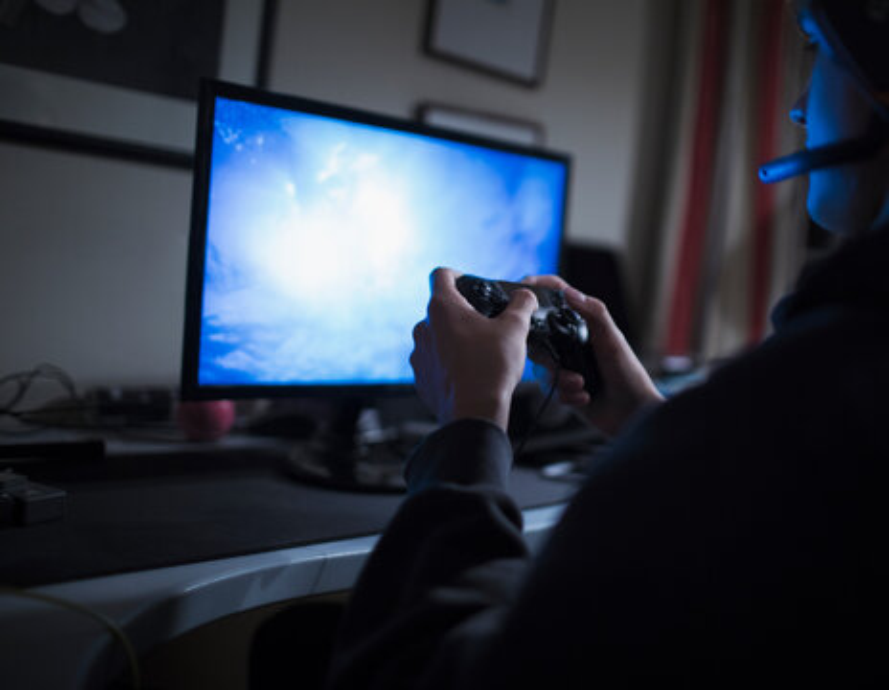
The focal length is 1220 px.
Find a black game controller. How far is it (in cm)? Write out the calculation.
Position in the image: (545, 322)
Edge pixels: (460, 276), (598, 376)
Size in the image = sqrt((598 - 460)^2 + (376 - 276)^2) = 170 px
Physical size: about 15.7 cm
Depth = focal length * physical size / size in the image = 1220 * 15.7 / 170 = 112.7 cm
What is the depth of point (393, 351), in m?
1.311
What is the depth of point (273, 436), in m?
1.428
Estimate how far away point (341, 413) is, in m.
1.359
